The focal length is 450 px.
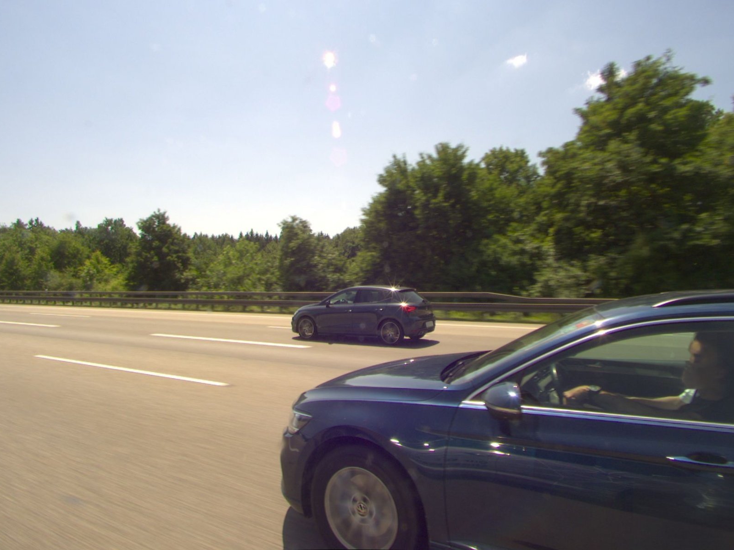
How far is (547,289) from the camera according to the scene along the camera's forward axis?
22031 millimetres

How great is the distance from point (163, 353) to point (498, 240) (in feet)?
61.4

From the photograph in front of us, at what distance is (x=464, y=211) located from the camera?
88.5ft

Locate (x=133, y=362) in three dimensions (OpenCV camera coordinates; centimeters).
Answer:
(-452, 164, 851)

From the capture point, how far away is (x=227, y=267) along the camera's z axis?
3412cm

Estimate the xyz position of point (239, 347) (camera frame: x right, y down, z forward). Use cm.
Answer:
(-307, 169, 1070)

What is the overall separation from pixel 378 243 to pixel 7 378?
2564cm

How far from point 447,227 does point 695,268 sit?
11.6 meters

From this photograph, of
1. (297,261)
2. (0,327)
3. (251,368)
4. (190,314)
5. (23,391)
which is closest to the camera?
(23,391)

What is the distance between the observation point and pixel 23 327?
15.5 m

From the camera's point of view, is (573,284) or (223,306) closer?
(573,284)

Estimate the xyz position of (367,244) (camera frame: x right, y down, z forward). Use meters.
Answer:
(0.01, -2.05, 32.20)

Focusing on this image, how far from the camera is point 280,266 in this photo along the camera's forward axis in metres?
35.3

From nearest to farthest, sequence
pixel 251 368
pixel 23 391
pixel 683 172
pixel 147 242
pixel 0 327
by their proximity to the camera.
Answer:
pixel 23 391
pixel 251 368
pixel 0 327
pixel 683 172
pixel 147 242

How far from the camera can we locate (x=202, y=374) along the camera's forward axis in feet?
24.5

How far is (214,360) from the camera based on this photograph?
8864 millimetres

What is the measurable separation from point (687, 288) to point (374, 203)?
52.5 ft

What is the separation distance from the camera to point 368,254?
95.2ft

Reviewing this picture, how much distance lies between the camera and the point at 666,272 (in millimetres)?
20933

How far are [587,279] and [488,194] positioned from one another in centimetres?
837

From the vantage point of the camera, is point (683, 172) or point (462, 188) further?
point (462, 188)

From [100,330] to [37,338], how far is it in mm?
2345
